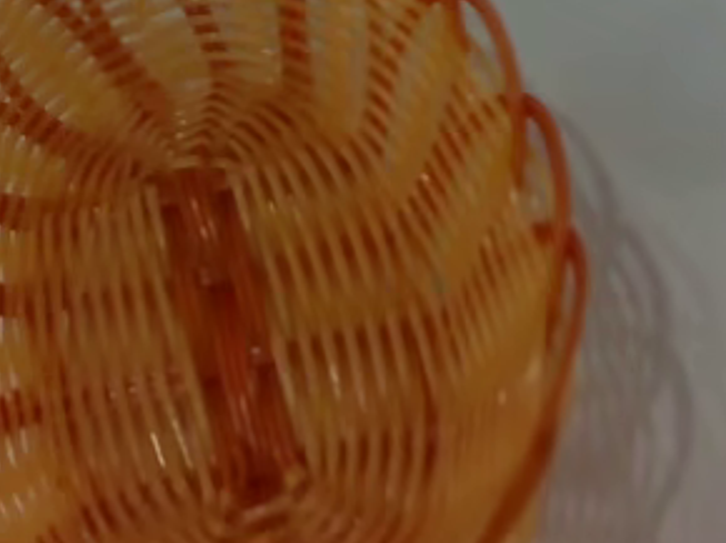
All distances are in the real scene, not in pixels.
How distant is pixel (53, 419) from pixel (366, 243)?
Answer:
The Euclidean distance from pixel (366, 243) to pixel (53, 419) measures 0.070 metres.
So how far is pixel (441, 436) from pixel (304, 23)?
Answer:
Pixel (304, 23) lies at a distance from pixel (441, 436) of about 0.095 metres.
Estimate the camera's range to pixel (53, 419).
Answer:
From the look of it, pixel (53, 419) is 0.288 metres from the camera.
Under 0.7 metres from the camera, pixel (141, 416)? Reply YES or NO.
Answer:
YES
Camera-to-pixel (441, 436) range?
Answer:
Pixel (441, 436) is at a depth of 0.279 metres.
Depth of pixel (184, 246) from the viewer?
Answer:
Pixel (184, 246) lies at roughly 0.306 metres from the camera.
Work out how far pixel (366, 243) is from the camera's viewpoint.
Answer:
The estimated depth of pixel (366, 243) from the camera is 0.302 metres.
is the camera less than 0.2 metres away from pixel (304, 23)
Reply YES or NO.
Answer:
NO
